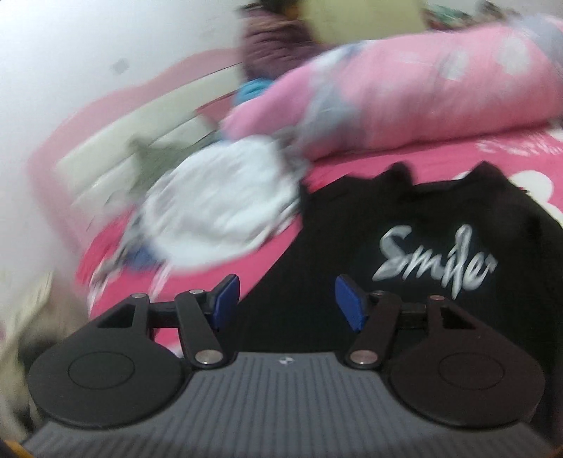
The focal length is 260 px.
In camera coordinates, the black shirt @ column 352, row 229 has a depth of 39 cm.
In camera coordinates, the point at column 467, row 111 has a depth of 41 cm.
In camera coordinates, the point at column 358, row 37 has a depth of 162 cm.
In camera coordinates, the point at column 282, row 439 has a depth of 3 cm.
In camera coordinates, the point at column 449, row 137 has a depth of 47 cm.
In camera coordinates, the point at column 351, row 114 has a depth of 53 cm.
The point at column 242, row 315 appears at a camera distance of 34 cm.
